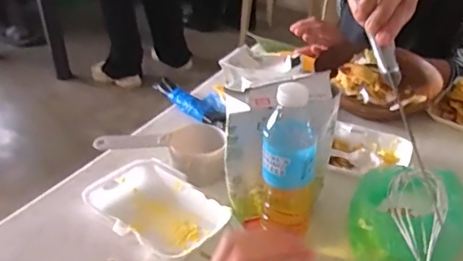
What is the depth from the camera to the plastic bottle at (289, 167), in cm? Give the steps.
Opposite edges: (291, 82), (287, 232)
True span across the view ≈ 16.8 cm
Apparent span = √((291 - 287)² + (232 - 82)²) = 150 px
Focal length ≈ 520 px
Depth = focal length · true span / apparent span = 520 · 16.8 / 150 = 58.2 cm
